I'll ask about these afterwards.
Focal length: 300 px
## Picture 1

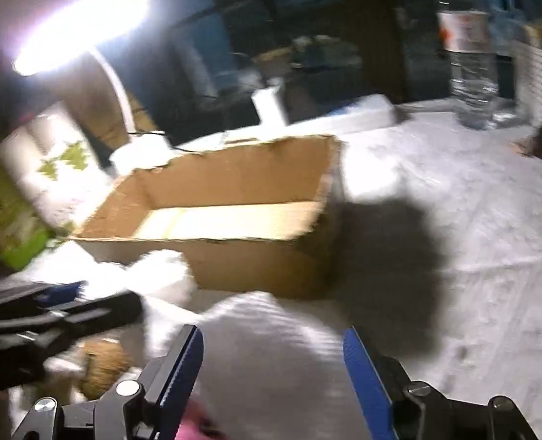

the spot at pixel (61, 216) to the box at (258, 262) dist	16.1 in.
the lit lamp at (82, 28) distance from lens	9.0 in.
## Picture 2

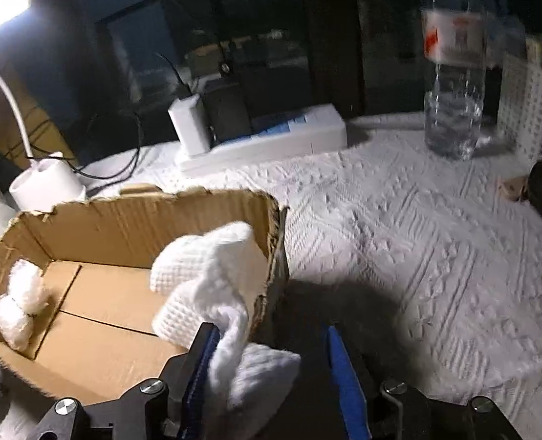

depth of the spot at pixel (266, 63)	15.3 in.
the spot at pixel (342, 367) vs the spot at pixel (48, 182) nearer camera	The spot at pixel (342, 367).
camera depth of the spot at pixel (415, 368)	5.3 in.
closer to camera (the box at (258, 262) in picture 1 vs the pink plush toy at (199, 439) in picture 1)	The pink plush toy.
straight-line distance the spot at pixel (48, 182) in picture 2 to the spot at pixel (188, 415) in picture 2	14.0 in.
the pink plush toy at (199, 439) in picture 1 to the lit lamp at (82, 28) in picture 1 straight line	14.6 in.
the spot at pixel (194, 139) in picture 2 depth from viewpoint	11.7 in.
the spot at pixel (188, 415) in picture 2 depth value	2.6 in.
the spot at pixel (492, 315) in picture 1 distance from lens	5.6 in.
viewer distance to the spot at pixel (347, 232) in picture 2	8.6 in.
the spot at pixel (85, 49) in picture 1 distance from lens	10.8 in.
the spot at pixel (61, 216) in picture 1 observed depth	16.1 in.
